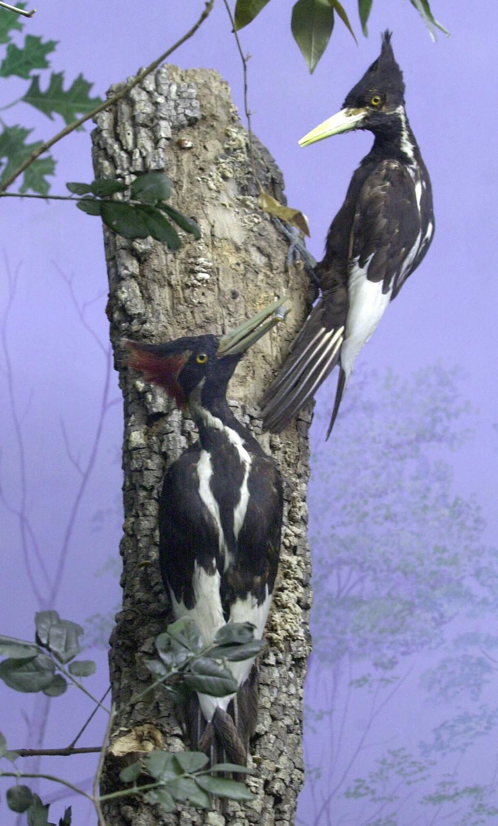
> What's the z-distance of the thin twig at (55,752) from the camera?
Close to 1.49 m.
